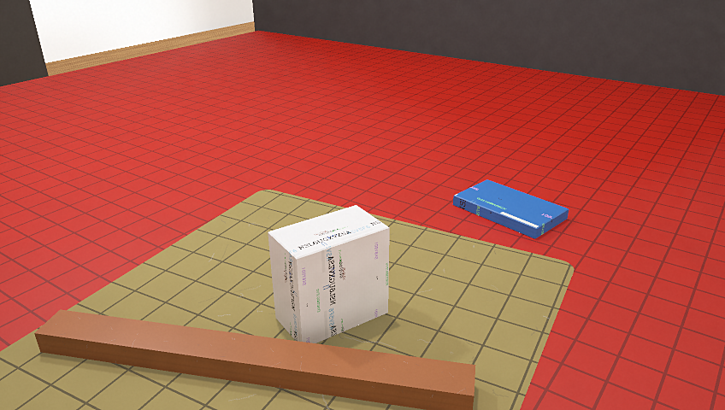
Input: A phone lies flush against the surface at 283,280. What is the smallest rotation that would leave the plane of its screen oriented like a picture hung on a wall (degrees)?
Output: 0°
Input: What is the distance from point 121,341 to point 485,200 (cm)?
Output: 33.7 cm
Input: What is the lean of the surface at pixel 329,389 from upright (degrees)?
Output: 0°
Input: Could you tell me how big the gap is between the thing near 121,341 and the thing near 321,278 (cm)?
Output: 1.0 cm
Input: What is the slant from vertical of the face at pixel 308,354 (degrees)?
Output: 90°
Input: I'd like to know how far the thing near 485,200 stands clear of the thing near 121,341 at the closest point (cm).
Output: 19.2 cm
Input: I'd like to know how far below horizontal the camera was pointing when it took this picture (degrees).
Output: 27°
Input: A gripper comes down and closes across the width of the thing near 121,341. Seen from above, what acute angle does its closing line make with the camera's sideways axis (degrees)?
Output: 78°
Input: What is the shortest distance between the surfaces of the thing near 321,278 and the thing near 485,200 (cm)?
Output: 16.0 cm
